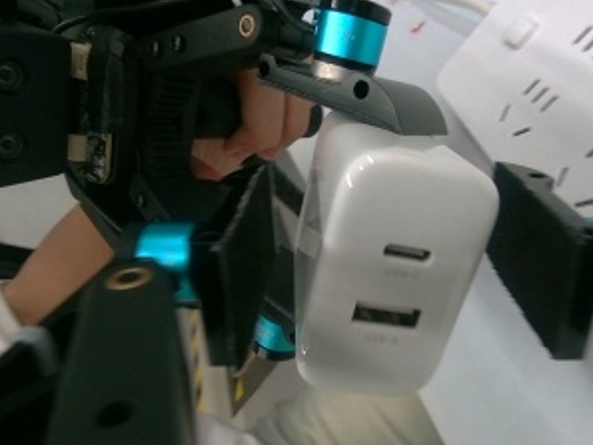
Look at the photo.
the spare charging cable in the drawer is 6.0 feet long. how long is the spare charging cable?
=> the spare charging cable is 6.0 feet long.
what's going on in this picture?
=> a white charger with a usb-c and a usb-a port sits between the black jaws of a gripper, with a hand behind it and a white power strip off to the side.
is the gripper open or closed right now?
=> it's open, with its jaws apart on either side of the white charger.
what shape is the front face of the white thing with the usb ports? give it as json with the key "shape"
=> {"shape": "rounded rectangle"}
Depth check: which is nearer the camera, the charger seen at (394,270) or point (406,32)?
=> The charger seen at (394,270).
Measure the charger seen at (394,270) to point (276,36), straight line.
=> 64 millimetres.
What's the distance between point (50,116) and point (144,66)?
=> 33 millimetres.
